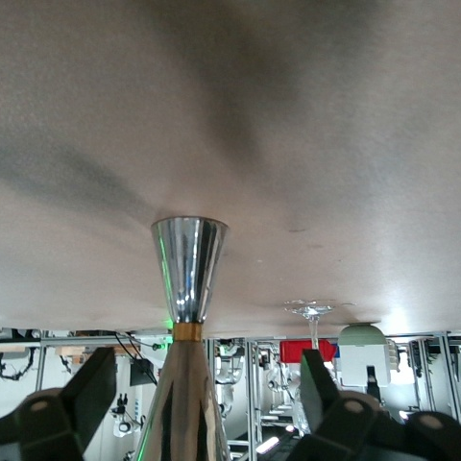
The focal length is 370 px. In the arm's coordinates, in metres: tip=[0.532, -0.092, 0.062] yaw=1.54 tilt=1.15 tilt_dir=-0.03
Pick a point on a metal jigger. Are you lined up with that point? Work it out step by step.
Metal jigger: at (183, 429)
Spot straight below the gripper: (207, 375)
Gap right in the image ≈ -0.009 m
Gap up in the image ≈ 0.009 m (as if seen from straight overhead; perspective puts the point's pixel below the landing spot)
Image right, in the arm's axes = (cos(yaw), sin(yaw)) = (cos(1.54), sin(1.54)) = (0.031, 1.000)
Image up, in the arm's axes = (-sin(yaw), cos(yaw)) = (-1.000, 0.031)
Move = gap right * image right + gap up * image up = -0.009 * (0.031, 1.000) + 0.009 * (-1.000, 0.031) = (-0.009, -0.009) m
New position = tip + move = (0.532, -0.092) + (-0.009, -0.009) = (0.523, -0.101) m
Length of the move = sqrt((-0.009)^2 + (-0.009)^2) = 0.013 m
Lined up (within 0.02 m)? 0.013 < 0.02, so yes
